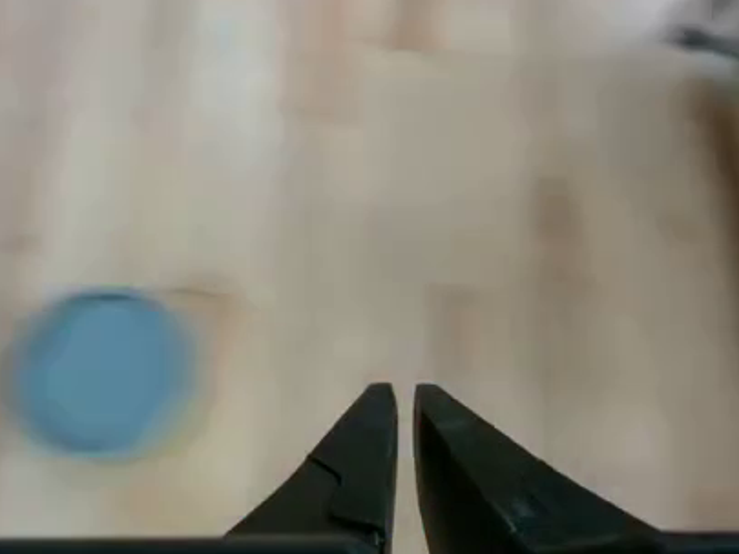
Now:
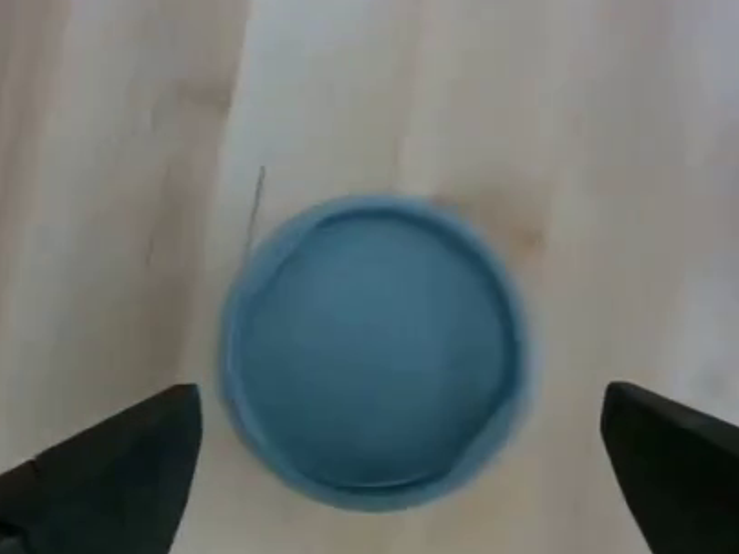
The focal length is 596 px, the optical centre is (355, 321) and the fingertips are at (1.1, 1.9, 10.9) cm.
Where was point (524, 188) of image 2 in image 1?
[218, 267]
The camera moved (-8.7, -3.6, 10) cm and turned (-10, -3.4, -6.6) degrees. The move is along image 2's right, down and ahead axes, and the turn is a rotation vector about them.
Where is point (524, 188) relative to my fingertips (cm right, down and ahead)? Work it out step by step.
In image 1: (218, 267)
Lens distortion: small
With the camera's turn undone = (218, 267) rotated by (10, 3.4, 6.6) degrees = (264, 147)
Parallax in x = 264 − 524 = -260 px
Pixels from centre = 264 − 355 = -91 px
Depth = (focal length × move right − pixels from centre × move ahead) ÷ parallax = (596 × (-8.7) − (-91) × 10) ÷ (-260) = (-5185.2 − (-910)) ÷ (-260) = -4275.2 ÷ (-260) = 16.4 cm
Right of the camera = (x − centre x) × depth ÷ focal length = (524 − 355) × 16.4 ÷ 596 = 4.7 cm
Down from the camera = (y − centre y) × depth ÷ focal length = (188 − 321) × 16.4 ÷ 596 = -3.7 cm
Offset = (right, down, depth) − fingertips = (4.7, -3.7, 16.4) − (1.1, 1.9, 10.9) = (3.6, -5.6, 5.5) cm
Between the fingers? no
